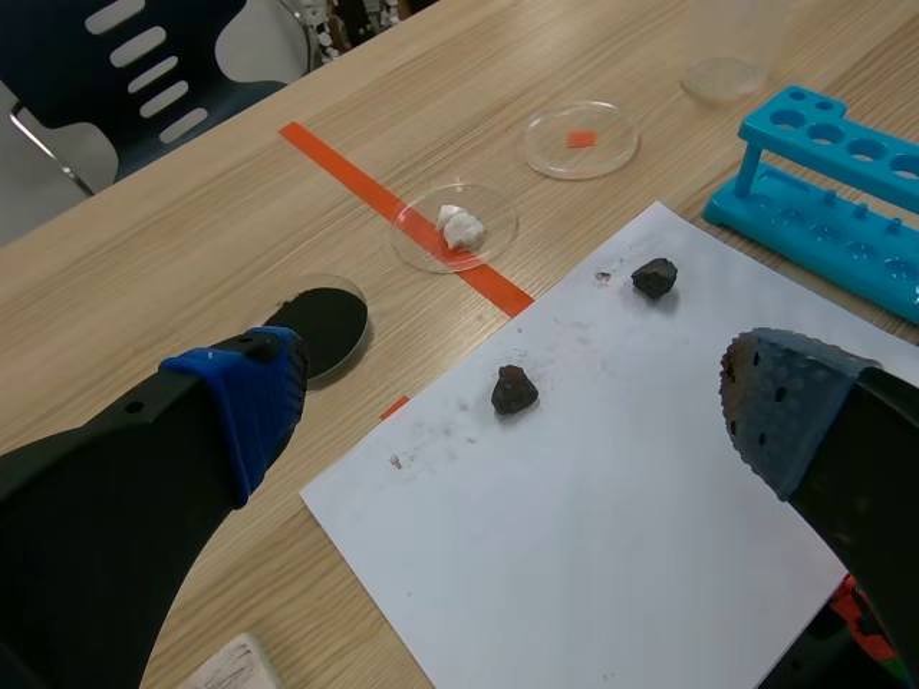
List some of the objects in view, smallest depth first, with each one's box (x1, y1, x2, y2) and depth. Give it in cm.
white paper sheet: [302, 204, 916, 689], 28.3 cm
dark rock: [491, 365, 538, 415], 30.7 cm
blue test tube rack: [702, 86, 919, 324], 32.4 cm
dark rock: [632, 258, 678, 300], 33.5 cm
clear petri dish: [247, 274, 372, 392], 37.6 cm
white chunk: [442, 210, 484, 250], 39.0 cm
clear petri dish: [392, 182, 518, 273], 41.2 cm
clear plastic cup: [681, 0, 791, 100], 42.5 cm
clear petri dish: [521, 102, 639, 179], 44.9 cm
dark blue chair: [0, 0, 284, 195], 103.1 cm

